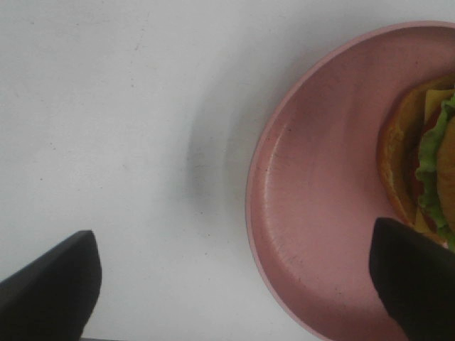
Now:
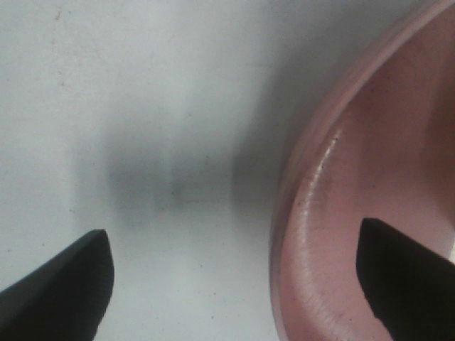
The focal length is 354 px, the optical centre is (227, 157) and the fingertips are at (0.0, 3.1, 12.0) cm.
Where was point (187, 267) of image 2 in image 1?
[192, 213]
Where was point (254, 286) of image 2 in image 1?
[236, 230]
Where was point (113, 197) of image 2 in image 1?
[151, 159]
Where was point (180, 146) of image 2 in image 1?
[195, 128]
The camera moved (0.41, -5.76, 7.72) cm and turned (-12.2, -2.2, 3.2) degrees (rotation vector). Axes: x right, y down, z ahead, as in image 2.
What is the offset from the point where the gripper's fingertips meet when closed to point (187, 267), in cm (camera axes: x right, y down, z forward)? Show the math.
Same point in image 1: (192, 213)
Lens distortion: small
Without the rotation = (192, 213) rotated by (12.2, 2.2, -3.2) degrees = (207, 139)
Disparity in y = 139 - 267 = -128 px
Pixels from centre = 139 - 157 = -18 px
Depth = (focal length * move down - pixels from centre * move ahead) / disparity = (354 * (-5.76) - (-18) * 7.72) / (-128) = (-2039.04 - (-138.96)) / (-128) = -1900.08 / (-128) = 14.8 cm
Right of the camera = (x - centre x) * depth / focal length = (187 - 227) * 14.8 / 354 = -1.7 cm
Down from the camera = (y - centre y) * depth / focal length = (267 - 157) * 14.8 / 354 = 4.6 cm
Offset = (right, down, depth) - fingertips = (-1.7, 4.6, 14.8) - (0.0, 3.1, 12.0) = (-1.7, 1.5, 2.8) cm
Would closing now pinch that exact spot? no
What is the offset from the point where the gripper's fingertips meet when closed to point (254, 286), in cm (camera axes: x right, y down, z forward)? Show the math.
Same point in image 1: (236, 230)
Lens distortion: small
Without the rotation = (236, 230) rotated by (12.2, 2.2, -3.2) degrees = (251, 153)
Disparity in y = 153 - 286 = -133 px
Pixels from centre = 153 - 157 = -4 px
Depth = (focal length * move down - pixels from centre * move ahead) / disparity = (354 * (-5.76) - (-4) * 7.72) / (-133) = (-2039.04 - (-30.88)) / (-133) = -2008.16 / (-133) = 15.1 cm
Right of the camera = (x - centre x) * depth / focal length = (254 - 227) * 15.1 / 354 = 1.2 cm
Down from the camera = (y - centre y) * depth / focal length = (286 - 157) * 15.1 / 354 = 5.5 cm
Offset = (right, down, depth) - fingertips = (1.2, 5.5, 15.1) - (0.0, 3.1, 12.0) = (1.2, 2.4, 3.1) cm
Would closing now pinch that exact spot? no
